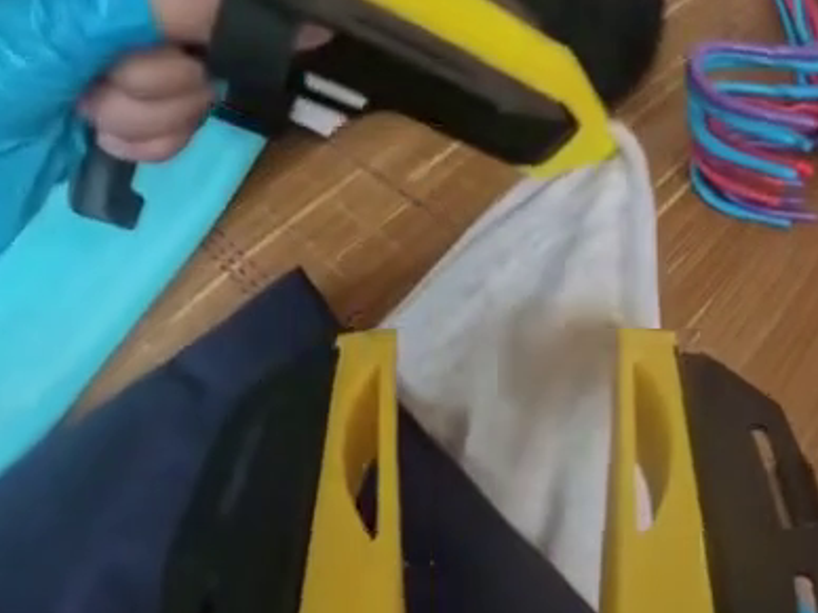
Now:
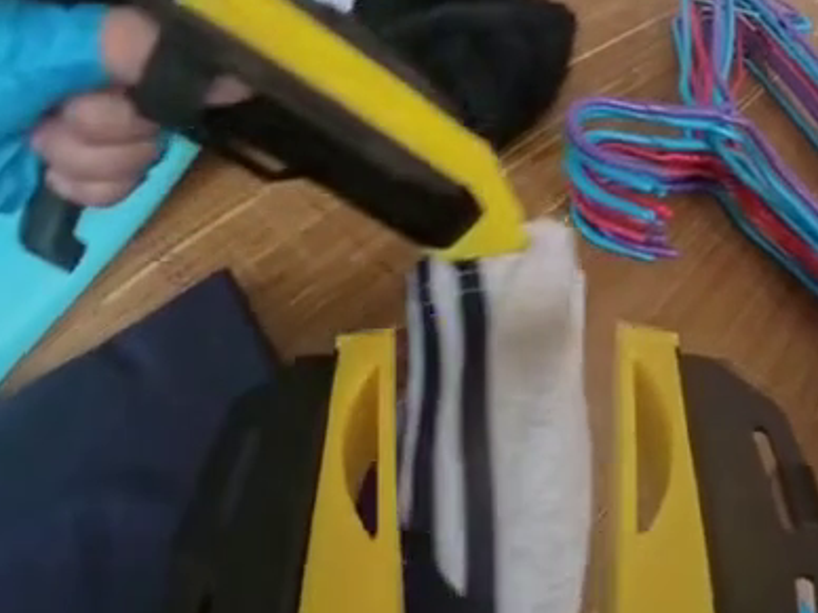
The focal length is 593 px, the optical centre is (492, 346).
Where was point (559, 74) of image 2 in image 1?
[656, 27]
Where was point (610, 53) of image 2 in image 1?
[703, 3]
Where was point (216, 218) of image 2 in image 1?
[290, 215]
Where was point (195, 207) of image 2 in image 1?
[266, 205]
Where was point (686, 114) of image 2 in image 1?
[813, 57]
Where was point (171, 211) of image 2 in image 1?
[240, 213]
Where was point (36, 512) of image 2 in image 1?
[109, 561]
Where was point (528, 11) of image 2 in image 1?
out of view
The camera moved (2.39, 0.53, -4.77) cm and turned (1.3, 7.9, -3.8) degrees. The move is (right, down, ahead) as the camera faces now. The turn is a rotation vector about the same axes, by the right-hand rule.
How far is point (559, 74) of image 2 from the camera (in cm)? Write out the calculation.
In image 1: (656, 27)
Lens distortion: too large to triangulate
Depth ≈ 45.2 cm
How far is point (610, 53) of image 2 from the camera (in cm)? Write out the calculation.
In image 1: (703, 3)
Lens distortion: too large to triangulate
Depth ≈ 53.0 cm
